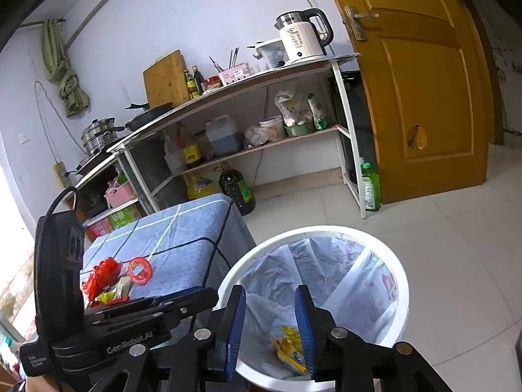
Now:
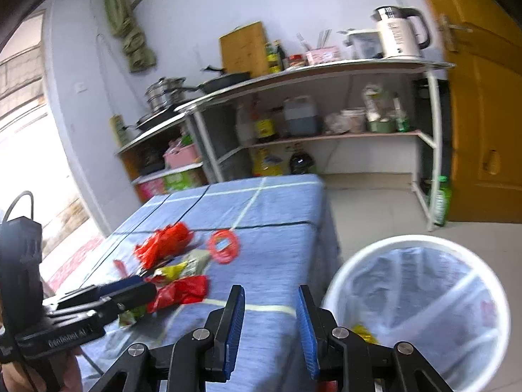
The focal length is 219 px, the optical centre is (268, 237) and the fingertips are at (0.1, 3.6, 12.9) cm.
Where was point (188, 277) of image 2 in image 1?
[116, 299]
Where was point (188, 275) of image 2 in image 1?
[117, 298]
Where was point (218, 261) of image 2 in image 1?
[138, 283]
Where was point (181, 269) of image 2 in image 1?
[113, 295]
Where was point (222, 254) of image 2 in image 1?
[139, 277]
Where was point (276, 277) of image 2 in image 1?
[175, 288]
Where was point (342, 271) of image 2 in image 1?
[230, 275]
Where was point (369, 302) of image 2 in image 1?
[277, 298]
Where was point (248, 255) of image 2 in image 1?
[159, 274]
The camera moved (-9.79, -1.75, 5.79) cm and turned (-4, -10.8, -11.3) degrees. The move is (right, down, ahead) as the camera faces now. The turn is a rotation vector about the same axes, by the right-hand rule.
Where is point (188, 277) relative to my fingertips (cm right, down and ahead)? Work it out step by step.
Match in image 1: (116, 299)
Lens distortion: too large to triangulate
Depth ≈ 27.9 cm
Right of the camera ≈ -10.9 cm
Down from the camera ≈ 5.3 cm
From the fingertips = (right, down, depth) - fingertips = (-10.9, 5.3, 27.9) - (0.1, 3.6, 12.9) = (-11.0, 1.7, 15.0) cm
Would the fingertips close on that exact spot? no
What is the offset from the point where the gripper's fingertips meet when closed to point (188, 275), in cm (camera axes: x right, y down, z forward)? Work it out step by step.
Match in image 1: (117, 298)
Lens distortion: too large to triangulate
Depth ≈ 28.3 cm
Right of the camera ≈ -10.9 cm
Down from the camera ≈ 5.1 cm
From the fingertips = (right, down, depth) - fingertips = (-10.9, 5.1, 28.3) - (0.1, 3.6, 12.9) = (-11.0, 1.5, 15.4) cm
Would the fingertips close on that exact spot? no
